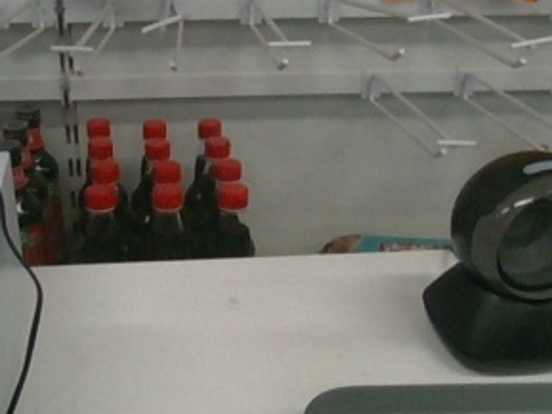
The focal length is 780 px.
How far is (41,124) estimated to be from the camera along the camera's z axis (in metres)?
1.004

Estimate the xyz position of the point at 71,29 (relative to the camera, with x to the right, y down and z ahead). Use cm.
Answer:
(-25.6, -22.0, 95.7)

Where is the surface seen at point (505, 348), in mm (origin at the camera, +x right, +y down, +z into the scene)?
(144, 91, 505)

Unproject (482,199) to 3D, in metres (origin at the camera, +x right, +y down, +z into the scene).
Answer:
(0.122, -0.003, 0.487)

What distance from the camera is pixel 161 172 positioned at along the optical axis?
2.793ft

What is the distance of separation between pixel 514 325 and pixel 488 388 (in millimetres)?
56

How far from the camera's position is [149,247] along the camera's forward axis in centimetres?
82.2

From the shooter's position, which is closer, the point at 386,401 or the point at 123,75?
the point at 386,401

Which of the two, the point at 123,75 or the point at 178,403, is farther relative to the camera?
the point at 123,75

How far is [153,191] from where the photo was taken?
0.798 meters

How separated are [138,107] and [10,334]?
0.594 m

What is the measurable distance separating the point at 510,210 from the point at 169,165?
1.542ft

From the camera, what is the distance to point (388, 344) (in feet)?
1.741

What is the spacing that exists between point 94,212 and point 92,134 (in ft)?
0.694

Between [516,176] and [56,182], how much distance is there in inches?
27.01

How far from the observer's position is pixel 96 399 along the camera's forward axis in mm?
459

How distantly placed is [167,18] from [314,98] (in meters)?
0.225

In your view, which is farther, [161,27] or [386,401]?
[161,27]

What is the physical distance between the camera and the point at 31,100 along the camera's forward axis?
0.983 meters

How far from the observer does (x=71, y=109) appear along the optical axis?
3.287 feet

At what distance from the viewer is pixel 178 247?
0.814 m
